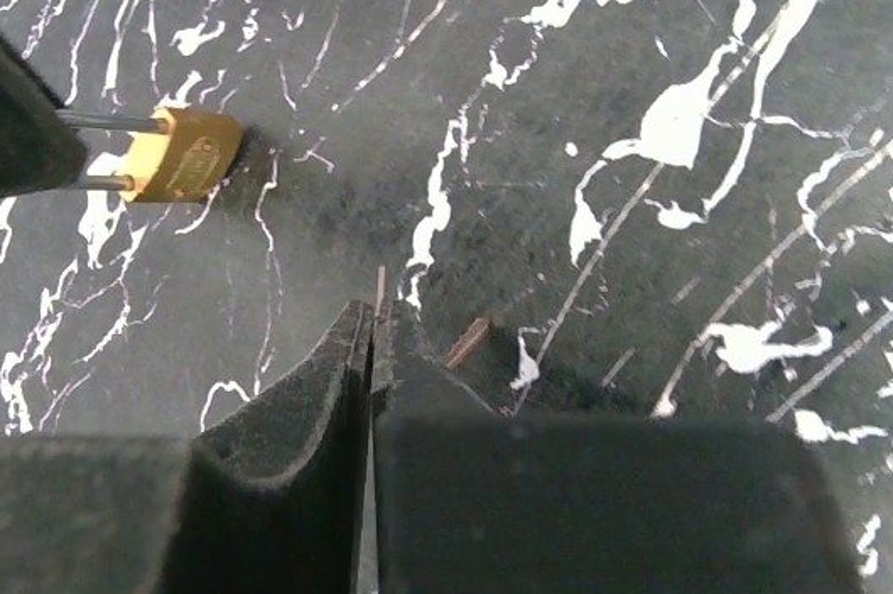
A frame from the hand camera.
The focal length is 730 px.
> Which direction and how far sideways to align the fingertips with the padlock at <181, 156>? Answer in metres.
0.056 to the left
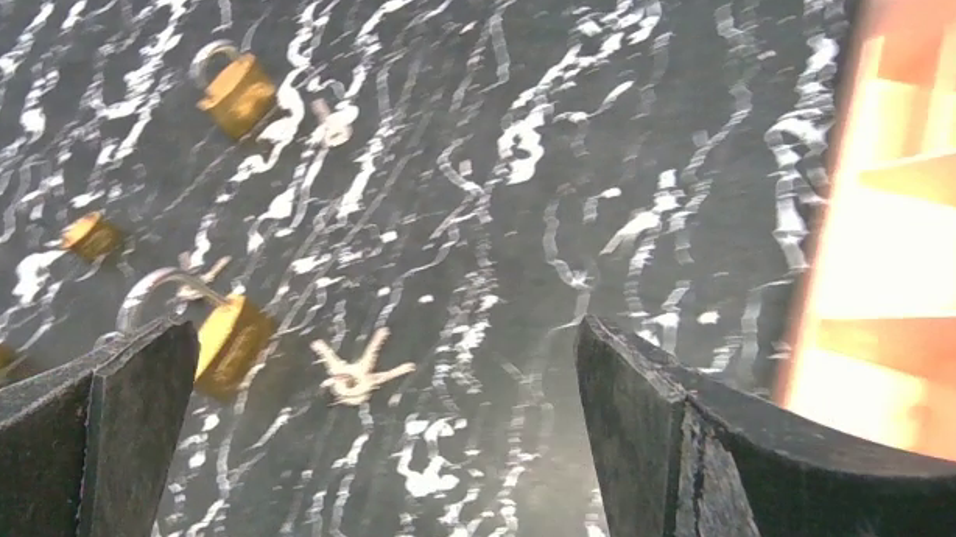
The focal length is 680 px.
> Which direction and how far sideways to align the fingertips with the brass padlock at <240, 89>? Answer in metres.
0.108 to the left
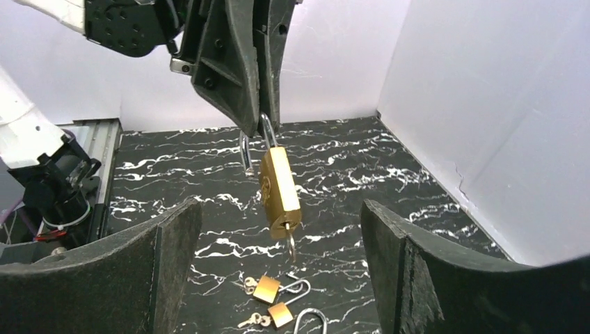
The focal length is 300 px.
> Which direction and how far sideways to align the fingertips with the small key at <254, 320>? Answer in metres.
0.049 to the left
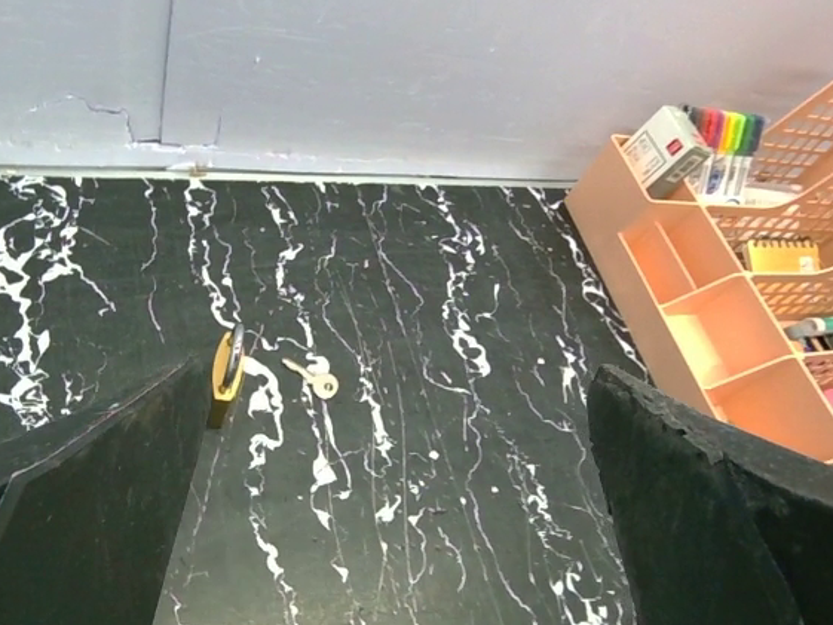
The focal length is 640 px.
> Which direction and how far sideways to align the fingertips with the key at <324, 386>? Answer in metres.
0.052 to the left
